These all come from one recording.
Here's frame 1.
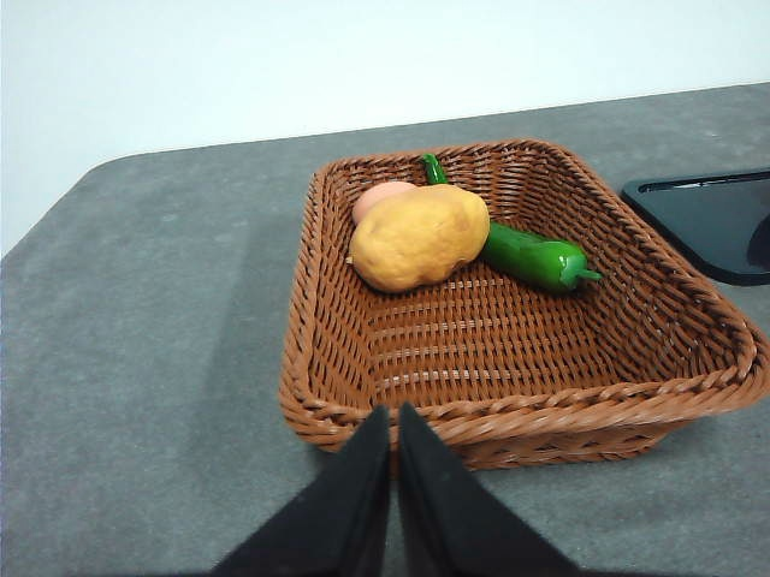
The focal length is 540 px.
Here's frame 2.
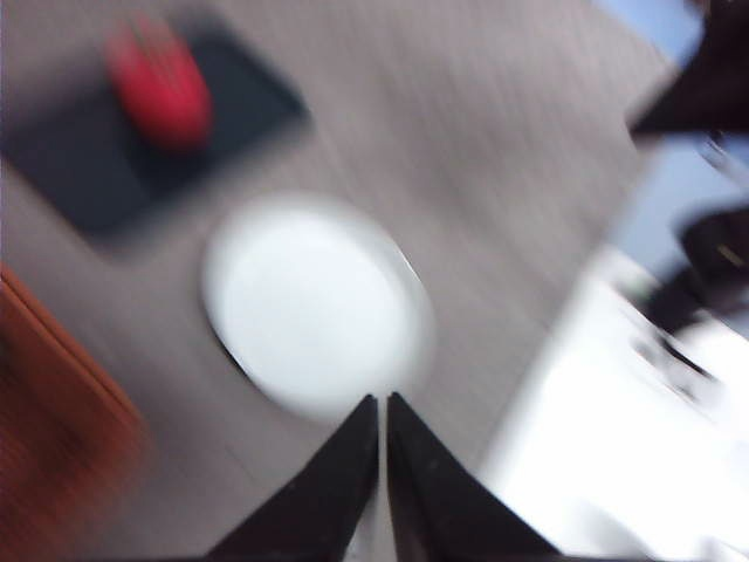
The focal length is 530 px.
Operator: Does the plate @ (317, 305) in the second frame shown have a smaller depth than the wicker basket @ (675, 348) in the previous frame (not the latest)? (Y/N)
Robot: N
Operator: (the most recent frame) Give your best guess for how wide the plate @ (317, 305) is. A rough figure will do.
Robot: 184 mm
